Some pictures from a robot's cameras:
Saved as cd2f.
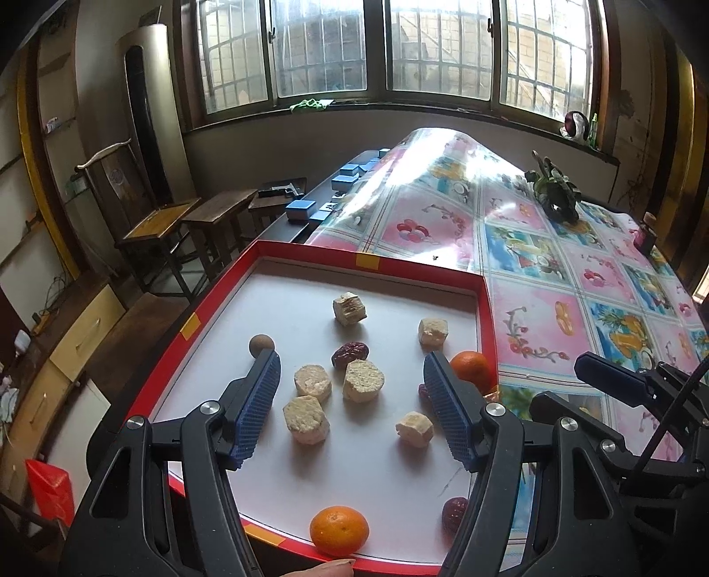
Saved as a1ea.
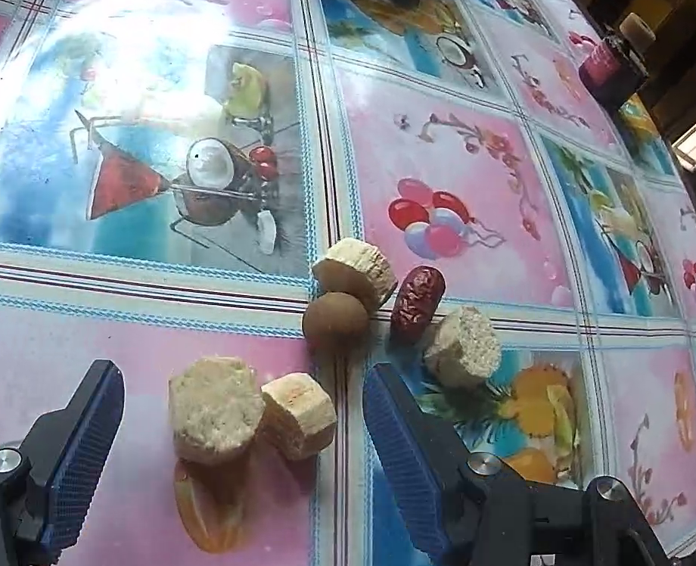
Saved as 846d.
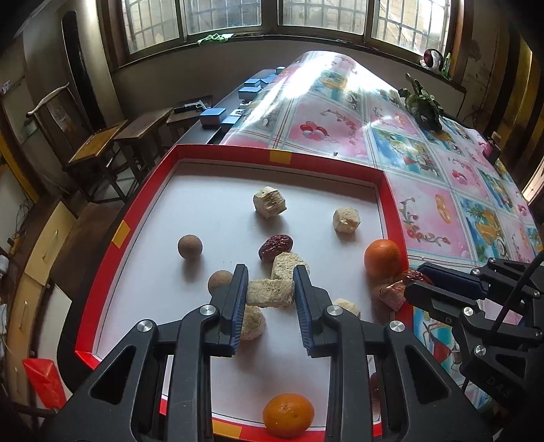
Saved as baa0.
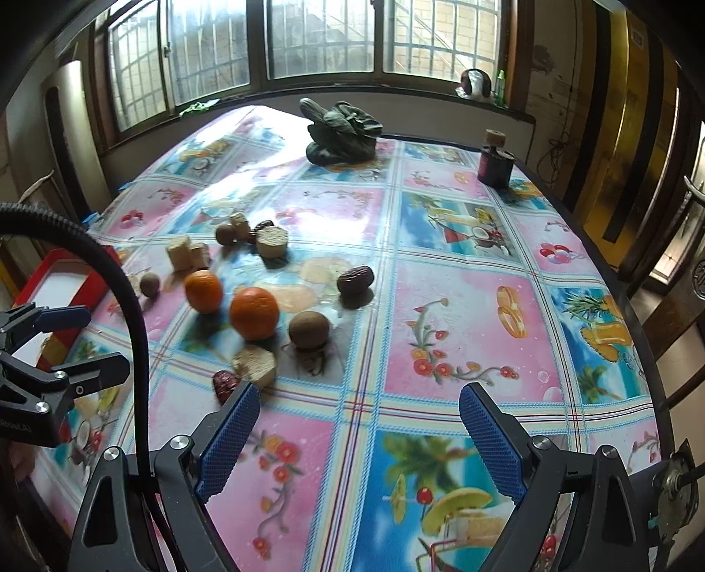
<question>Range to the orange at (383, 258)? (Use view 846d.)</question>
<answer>It's 151 mm away.</answer>
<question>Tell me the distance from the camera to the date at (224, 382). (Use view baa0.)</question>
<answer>The date at (224, 382) sits about 142 mm away.</answer>
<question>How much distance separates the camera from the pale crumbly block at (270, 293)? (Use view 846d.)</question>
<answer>Roughly 106 mm.</answer>
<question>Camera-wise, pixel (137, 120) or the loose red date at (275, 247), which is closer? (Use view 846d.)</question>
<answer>The loose red date at (275, 247) is nearer the lens.</answer>
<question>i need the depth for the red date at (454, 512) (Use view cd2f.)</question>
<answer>Roughly 119 mm.</answer>
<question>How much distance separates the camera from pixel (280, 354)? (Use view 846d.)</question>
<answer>Roughly 133 mm from the viewpoint.</answer>
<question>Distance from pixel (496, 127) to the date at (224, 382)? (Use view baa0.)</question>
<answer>Roughly 1443 mm in a straight line.</answer>
